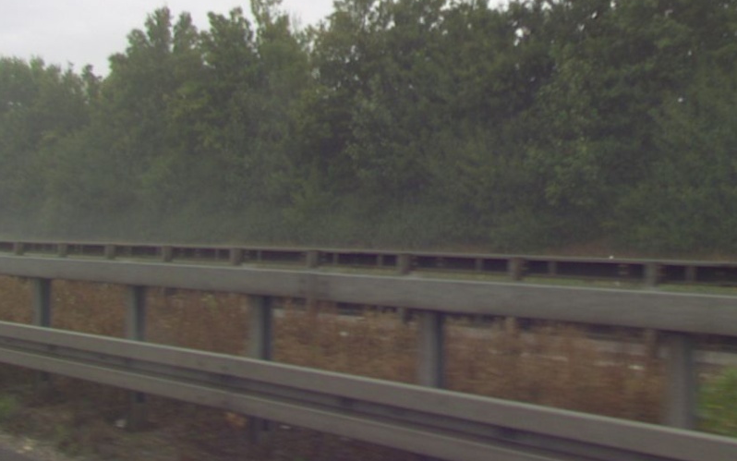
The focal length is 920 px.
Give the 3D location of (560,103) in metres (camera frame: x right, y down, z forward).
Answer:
(7.00, -4.47, 33.09)

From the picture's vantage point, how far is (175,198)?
5018cm

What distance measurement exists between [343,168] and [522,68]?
10938 mm

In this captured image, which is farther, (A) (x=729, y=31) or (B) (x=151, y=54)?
(B) (x=151, y=54)

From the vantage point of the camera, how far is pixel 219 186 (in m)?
49.2

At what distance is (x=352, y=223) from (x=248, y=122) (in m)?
9.47

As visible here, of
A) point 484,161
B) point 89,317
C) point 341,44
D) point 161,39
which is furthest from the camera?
point 161,39

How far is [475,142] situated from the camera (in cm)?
3589

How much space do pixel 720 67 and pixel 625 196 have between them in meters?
5.18

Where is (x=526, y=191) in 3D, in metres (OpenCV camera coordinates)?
(5.84, -1.40, 33.55)

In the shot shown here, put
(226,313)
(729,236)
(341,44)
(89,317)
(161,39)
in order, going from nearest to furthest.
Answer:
(226,313), (89,317), (729,236), (341,44), (161,39)

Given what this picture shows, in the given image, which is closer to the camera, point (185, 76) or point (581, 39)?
point (581, 39)

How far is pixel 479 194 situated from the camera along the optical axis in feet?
114

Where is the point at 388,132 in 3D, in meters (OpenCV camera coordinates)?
(0.89, -4.13, 39.71)

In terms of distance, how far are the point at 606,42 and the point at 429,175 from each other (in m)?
9.05

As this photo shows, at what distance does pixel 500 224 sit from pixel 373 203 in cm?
746

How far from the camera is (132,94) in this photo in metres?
54.9

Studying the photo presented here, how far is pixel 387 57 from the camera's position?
4224cm

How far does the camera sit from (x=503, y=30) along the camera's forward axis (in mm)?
36216

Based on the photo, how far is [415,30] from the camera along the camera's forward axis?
139ft

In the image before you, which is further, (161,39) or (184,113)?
(161,39)

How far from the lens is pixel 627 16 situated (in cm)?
3217

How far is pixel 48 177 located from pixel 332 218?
920 inches
